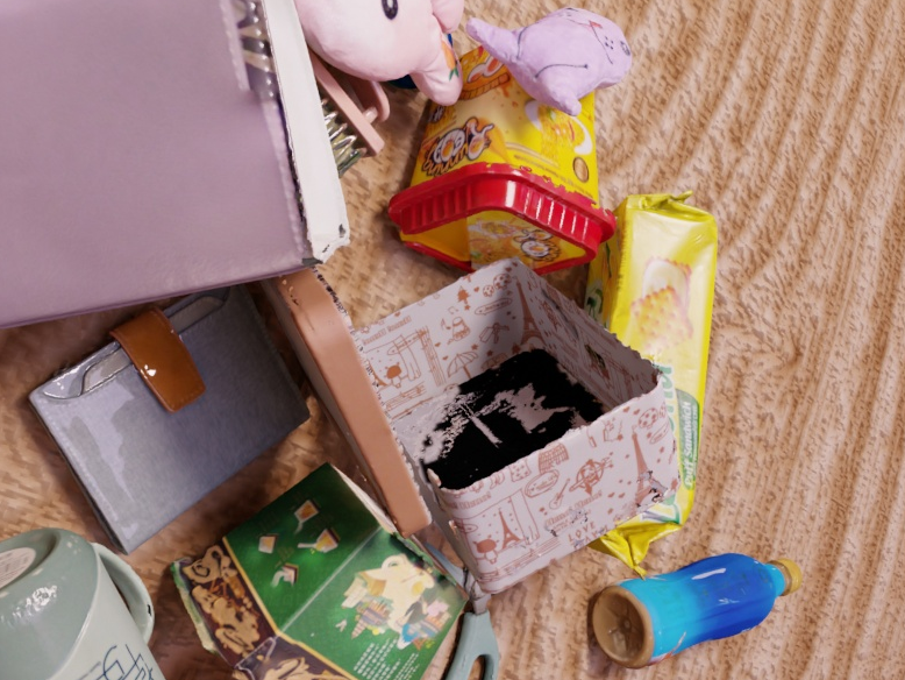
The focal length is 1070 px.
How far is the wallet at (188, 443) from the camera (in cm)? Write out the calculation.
Endpoints: (73, 474), (277, 349)
Actual size ~ 12.7 cm
Size in pixels = sqrt((277 - 73)**2 + (474 - 349)**2) = 239 px
Distance = focal length * actual size / size in pixels = 1070 * 12.7 / 239 = 56.9 cm
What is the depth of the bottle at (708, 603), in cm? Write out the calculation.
Endpoints: (595, 639), (799, 567)
Actual size ~ 17.2 cm
Size in pixels = sqrt((799 - 595)**2 + (639 - 567)**2) = 216 px
Distance = focal length * actual size / size in pixels = 1070 * 17.2 / 216 = 85.2 cm
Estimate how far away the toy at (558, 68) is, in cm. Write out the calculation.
Endpoints: (471, 38), (626, 38)
Actual size ~ 9.0 cm
Size in pixels = 626 - 471 = 155 px
Distance = focal length * actual size / size in pixels = 1070 * 9.0 / 155 = 62.1 cm
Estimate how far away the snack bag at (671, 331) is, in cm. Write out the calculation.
Endpoints: (659, 194), (630, 569)
Actual size ~ 25.1 cm
Size in pixels = sqrt((659 - 630)**2 + (569 - 194)**2) = 376 px
Distance = focal length * actual size / size in pixels = 1070 * 25.1 / 376 = 71.4 cm
